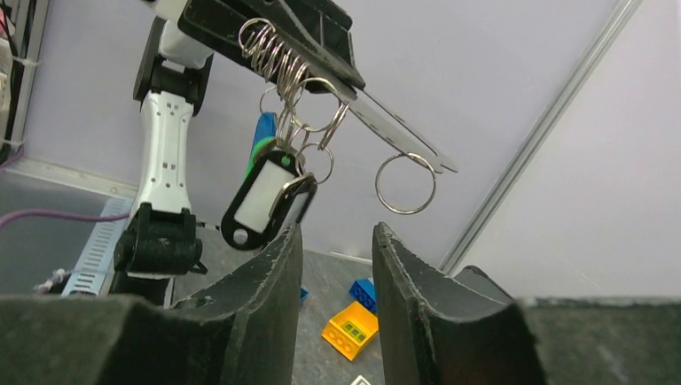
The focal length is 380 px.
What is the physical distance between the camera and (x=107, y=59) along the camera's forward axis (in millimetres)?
627

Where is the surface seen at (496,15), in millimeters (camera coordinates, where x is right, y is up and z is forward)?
(320, 365, 777)

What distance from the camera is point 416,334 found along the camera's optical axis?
0.066 meters

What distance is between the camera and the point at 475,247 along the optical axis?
3.374 feet

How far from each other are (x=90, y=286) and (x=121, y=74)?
35.6cm

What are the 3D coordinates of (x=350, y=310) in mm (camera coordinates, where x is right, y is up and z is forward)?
(18, -205, 670)

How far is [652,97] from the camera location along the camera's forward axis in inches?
29.60

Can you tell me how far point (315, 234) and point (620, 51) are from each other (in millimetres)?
795

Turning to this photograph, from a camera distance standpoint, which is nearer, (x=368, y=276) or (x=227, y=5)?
(x=227, y=5)

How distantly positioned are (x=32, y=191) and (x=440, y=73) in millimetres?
774

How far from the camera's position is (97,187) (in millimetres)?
689

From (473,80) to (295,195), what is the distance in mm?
778

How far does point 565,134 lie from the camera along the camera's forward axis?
889mm

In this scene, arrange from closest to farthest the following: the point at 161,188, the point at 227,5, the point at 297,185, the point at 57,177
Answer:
the point at 297,185
the point at 227,5
the point at 161,188
the point at 57,177

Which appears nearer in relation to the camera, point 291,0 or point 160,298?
point 291,0

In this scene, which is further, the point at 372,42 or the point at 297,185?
the point at 372,42

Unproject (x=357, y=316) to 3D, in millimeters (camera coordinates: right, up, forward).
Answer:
(30, -215, 668)

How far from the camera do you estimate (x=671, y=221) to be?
0.676m

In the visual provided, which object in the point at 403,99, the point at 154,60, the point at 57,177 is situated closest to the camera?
the point at 154,60

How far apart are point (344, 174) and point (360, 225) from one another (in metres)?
0.149

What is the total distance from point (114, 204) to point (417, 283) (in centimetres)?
71.6

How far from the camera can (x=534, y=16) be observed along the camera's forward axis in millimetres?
800

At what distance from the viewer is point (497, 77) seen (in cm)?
84.7
